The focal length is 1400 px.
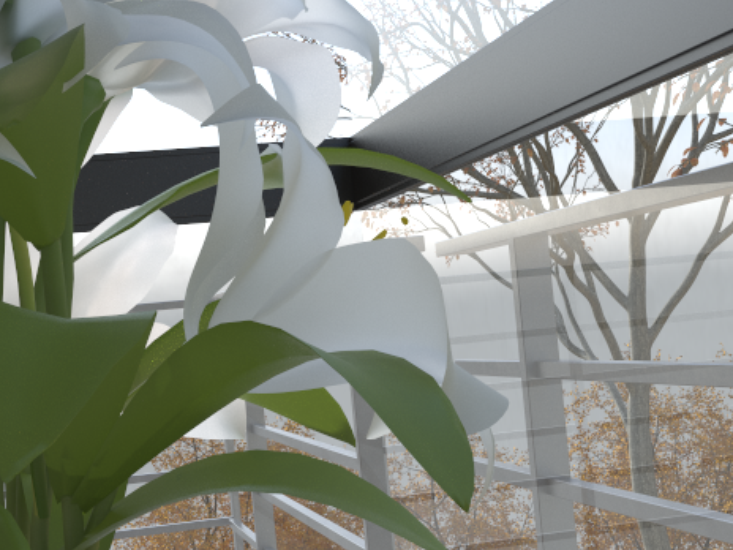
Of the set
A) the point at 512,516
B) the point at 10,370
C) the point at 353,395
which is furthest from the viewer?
the point at 353,395

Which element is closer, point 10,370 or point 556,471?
point 10,370

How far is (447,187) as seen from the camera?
664 mm

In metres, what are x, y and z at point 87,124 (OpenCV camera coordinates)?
(-0.13, -0.07, 0.64)

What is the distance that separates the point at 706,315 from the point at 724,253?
0.13 metres

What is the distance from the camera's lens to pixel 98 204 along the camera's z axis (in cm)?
171

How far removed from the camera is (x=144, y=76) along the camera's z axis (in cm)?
61

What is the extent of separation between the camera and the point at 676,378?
4806mm

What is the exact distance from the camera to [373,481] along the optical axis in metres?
6.75

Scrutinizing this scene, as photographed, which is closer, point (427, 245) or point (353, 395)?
point (427, 245)

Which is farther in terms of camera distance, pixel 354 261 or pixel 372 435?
pixel 372 435

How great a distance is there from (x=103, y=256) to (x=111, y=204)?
100 centimetres

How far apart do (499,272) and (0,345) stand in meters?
2.90

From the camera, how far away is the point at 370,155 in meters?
0.64

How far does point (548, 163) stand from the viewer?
17.3m

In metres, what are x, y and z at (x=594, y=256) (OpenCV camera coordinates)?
(0.49, -0.04, 3.00)

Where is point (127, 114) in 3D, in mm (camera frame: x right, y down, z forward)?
(-735, -491, 4301)

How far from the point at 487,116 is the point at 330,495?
0.79 meters

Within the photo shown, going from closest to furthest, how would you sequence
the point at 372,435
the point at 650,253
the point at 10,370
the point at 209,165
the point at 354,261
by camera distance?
the point at 10,370 → the point at 354,261 → the point at 372,435 → the point at 209,165 → the point at 650,253

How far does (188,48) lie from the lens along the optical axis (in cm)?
55

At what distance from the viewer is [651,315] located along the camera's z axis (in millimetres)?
2836

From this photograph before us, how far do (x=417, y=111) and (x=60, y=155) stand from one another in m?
1.02

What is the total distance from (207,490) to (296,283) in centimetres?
8
